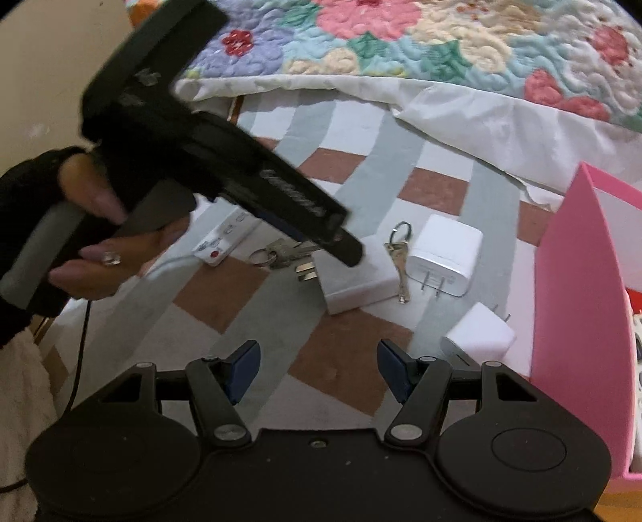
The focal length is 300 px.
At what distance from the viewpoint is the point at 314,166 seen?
0.358m

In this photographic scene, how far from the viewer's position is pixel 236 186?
119 mm

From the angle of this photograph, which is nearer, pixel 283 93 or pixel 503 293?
pixel 503 293

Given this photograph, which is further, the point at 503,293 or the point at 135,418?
the point at 503,293

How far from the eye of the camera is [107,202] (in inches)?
4.57

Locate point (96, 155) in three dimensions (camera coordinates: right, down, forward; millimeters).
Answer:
(-106, -59, 107)

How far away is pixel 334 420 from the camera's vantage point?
0.610 ft

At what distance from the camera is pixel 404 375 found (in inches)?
3.86

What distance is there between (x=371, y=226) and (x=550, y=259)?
17.0cm

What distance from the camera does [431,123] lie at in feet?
1.022

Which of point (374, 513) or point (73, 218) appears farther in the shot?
point (73, 218)

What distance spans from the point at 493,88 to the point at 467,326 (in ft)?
0.873

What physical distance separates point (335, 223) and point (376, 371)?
0.112 metres

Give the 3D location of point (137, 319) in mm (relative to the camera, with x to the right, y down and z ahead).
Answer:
(-181, 42, 263)

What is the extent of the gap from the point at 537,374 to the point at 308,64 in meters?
0.423

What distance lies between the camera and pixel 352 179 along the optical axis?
0.330m

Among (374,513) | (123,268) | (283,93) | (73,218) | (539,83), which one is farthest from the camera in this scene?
(283,93)

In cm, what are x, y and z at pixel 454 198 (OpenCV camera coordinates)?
(14.8, -8.5, 29.0)

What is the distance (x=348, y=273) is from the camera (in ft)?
0.732

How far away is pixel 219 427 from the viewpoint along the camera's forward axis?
57mm

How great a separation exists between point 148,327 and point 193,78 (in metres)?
0.362

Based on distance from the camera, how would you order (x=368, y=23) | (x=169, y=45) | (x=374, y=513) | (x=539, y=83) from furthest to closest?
(x=368, y=23) > (x=539, y=83) > (x=169, y=45) > (x=374, y=513)

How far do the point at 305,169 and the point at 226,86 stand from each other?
192 mm
